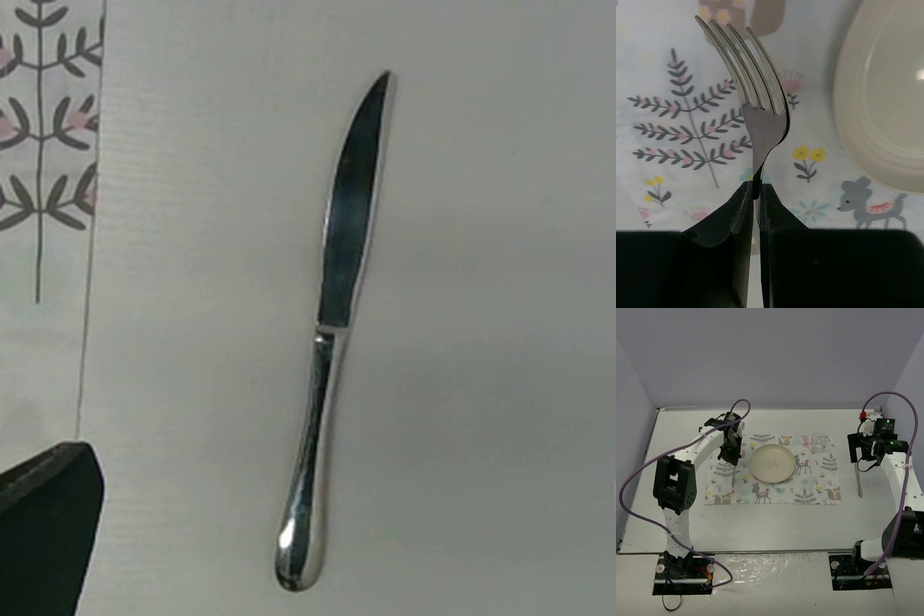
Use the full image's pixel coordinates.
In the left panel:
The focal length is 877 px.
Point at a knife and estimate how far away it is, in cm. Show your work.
Location: (333, 335)
Opposite edges: (293, 590), (369, 89)
Apparent size = √((369 - 293)² + (590 - 89)²) = 507 px
Real size ≈ 18.1 cm
Distance = focal length · real size / apparent size = 877 · 18.1 / 507 = 31.3 cm
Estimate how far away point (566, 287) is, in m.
0.322
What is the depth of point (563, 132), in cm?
31.4
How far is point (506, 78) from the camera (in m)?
0.307
